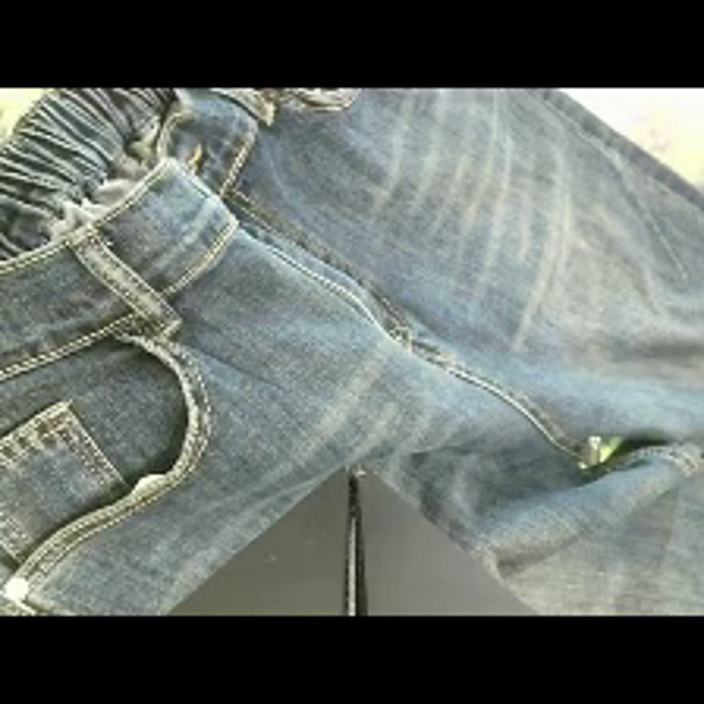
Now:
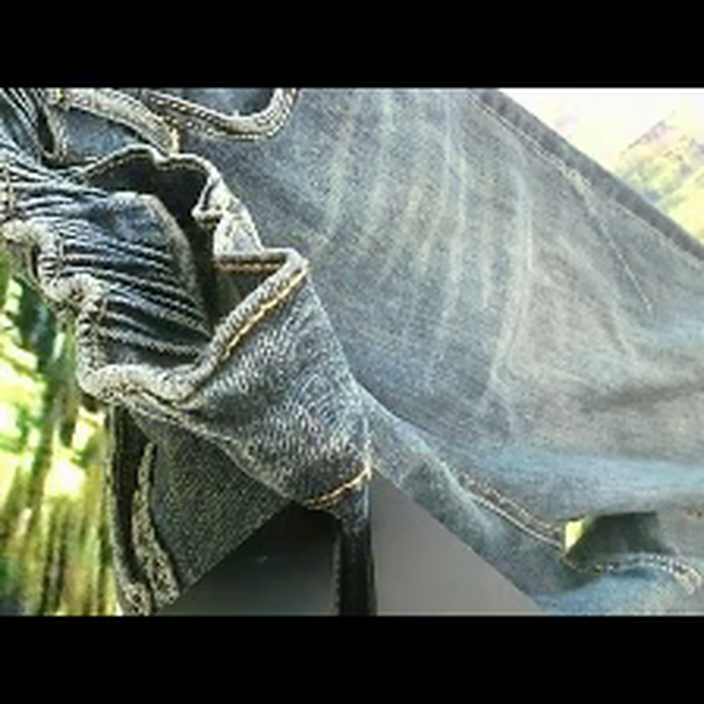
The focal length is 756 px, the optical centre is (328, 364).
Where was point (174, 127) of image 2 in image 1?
[271, 101]
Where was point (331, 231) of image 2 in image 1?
[392, 187]
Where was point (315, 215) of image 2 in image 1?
[379, 174]
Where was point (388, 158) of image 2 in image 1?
[441, 132]
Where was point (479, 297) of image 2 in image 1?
[517, 252]
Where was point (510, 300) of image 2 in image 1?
[546, 257]
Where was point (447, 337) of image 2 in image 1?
[488, 283]
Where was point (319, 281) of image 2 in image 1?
[381, 228]
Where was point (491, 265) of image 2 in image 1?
[530, 227]
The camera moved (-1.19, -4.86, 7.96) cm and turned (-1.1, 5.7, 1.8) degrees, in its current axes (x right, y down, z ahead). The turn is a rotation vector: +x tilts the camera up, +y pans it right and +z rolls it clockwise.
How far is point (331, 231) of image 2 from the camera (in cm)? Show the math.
Same point in image 1: (392, 187)
Lens distortion: small
Corrected for the turn = (392, 187) rotated by (1.1, -5.7, -1.8) degrees = (311, 171)
Parallax in y = 171 - 231 = -60 px
Pixels from centre = 171 - 364 = -193 px
Depth = (focal length × move down - pixels from centre × move ahead) / parallax = (756 × (-4.86) - (-193) × 7.96) / (-60) = (-3674.16 - (-1536.28)) / (-60) = -2137.88 / (-60) = 35.6 cm
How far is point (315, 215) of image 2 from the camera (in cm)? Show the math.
Same point in image 1: (379, 174)
Lens distortion: small
Corrected for the turn = (379, 174) rotated by (1.1, -5.7, -1.8) degrees = (298, 158)
Parallax in y = 158 - 215 = -57 px
Pixels from centre = 158 - 364 = -206 px
Depth = (focal length × move down - pixels from centre × move ahead) / parallax = (756 × (-4.86) - (-206) × 7.96) / (-57) = (-3674.16 - (-1639.76)) / (-57) = -2034.4 / (-57) = 35.7 cm
